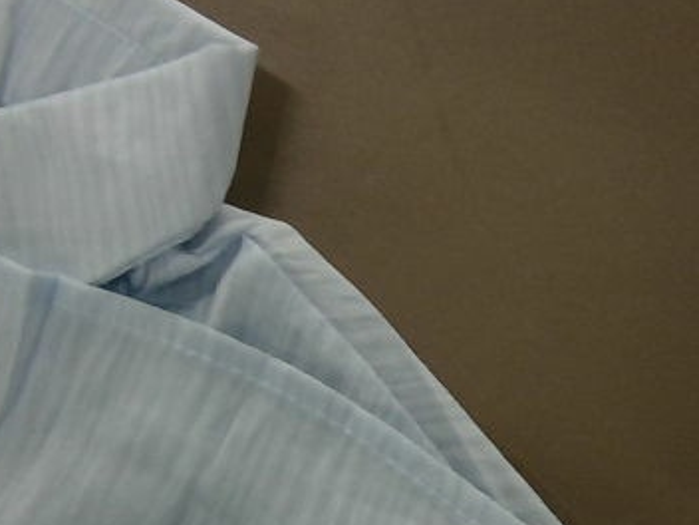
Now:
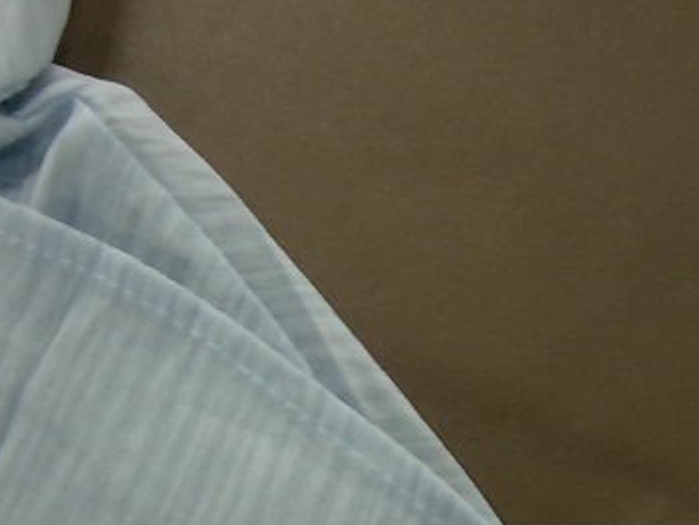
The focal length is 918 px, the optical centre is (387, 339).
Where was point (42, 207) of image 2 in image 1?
[216, 326]
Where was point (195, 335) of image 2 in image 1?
[348, 432]
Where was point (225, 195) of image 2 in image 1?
[372, 316]
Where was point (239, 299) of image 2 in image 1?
[386, 407]
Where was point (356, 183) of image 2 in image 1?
[484, 303]
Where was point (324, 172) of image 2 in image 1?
[456, 293]
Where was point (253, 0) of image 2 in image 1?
[391, 147]
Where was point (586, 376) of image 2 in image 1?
[692, 471]
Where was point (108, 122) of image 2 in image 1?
[274, 257]
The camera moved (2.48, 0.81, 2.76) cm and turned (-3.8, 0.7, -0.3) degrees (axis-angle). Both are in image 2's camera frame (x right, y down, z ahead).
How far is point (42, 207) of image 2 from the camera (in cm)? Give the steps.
Match in image 1: (216, 326)
Lens distortion: small
Without the rotation = (216, 326) rotated by (3.8, -0.7, 0.3) degrees = (204, 264)
Parallax in x = 204 - 42 = 162 px
Pixels from centre = 204 - 387 = -183 px
Depth = (focal length * move right - pixels from centre * move ahead) / parallax = (918 * 2.48 - (-183) * 2.76) / 162 = (2276.64 - (-505.08)) / 162 = 2781.72 / 162 = 17.2 cm
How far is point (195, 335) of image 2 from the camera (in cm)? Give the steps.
Match in image 1: (348, 432)
Lens distortion: small
Without the rotation = (348, 432) rotated by (3.8, -0.7, 0.3) degrees = (337, 371)
Parallax in x = 337 - 195 = 142 px
Pixels from centre = 337 - 387 = -50 px
Depth = (focal length * move right - pixels from centre * move ahead) / parallax = (918 * 2.48 - (-50) * 2.76) / 142 = (2276.64 - (-138)) / 142 = 2414.64 / 142 = 17.0 cm
